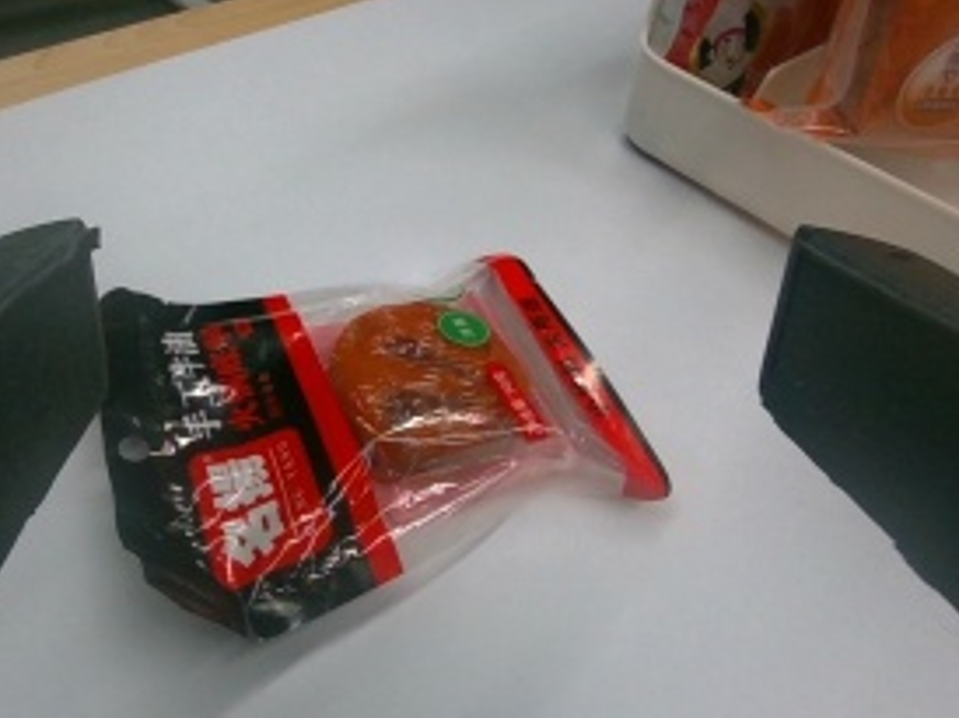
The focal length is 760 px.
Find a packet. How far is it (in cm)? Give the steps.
Location: (320, 415)
Endpoints: (110, 471), (633, 423)
Size in pixels = √((633 − 110)² + (471 − 423)²) = 525 px
Actual size ≈ 15.1 cm
Depth = focal length × actual size / size in pixels = 760 × 15.1 / 525 = 21.9 cm
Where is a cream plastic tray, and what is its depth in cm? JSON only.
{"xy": [778, 173], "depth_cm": 31.3}
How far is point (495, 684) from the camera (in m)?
0.19
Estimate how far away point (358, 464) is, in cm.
20.6
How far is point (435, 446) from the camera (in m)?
0.21
